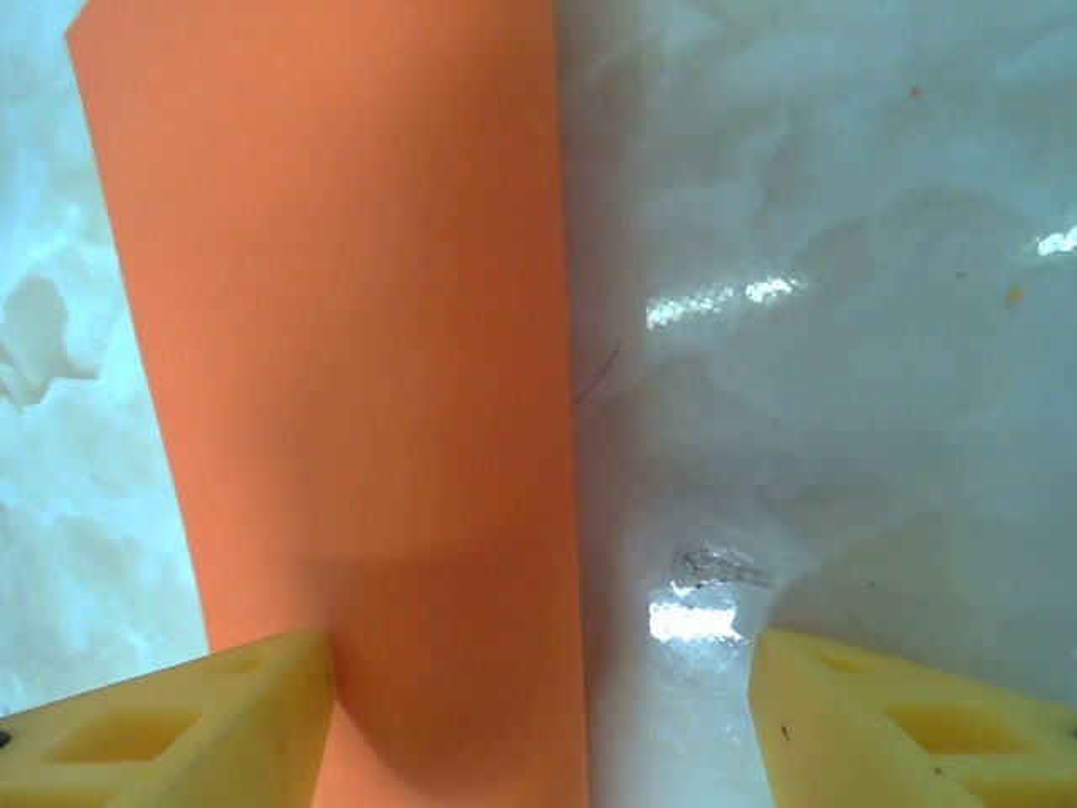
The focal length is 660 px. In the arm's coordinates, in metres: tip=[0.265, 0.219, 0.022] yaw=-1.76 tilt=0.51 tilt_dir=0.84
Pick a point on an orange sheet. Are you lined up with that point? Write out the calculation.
Orange sheet: at (330, 172)
Where the gripper would land: (567, 632)
Offset right in the image ≈ -0.030 m
Offset up in the image ≈ 0.068 m
Image right, in the arm's axes = (cos(yaw), sin(yaw)) = (cos(-1.76), sin(-1.76)) = (-0.188, -0.982)
Image up, in the arm's axes = (-sin(yaw), cos(yaw)) = (0.982, -0.188)
Move = offset right · image right + offset up · image up = -0.030 · (-0.188, -0.982) + 0.068 · (0.982, -0.188) = (0.072, 0.017) m
Target = tip + move = (0.265, 0.219) + (0.072, 0.017) = (0.337, 0.236) m
Length of the move = √(0.072² + 0.017²) = 0.074 m
Lined up (within 0.02 m)? 0.074 ≥ 0.02, so no
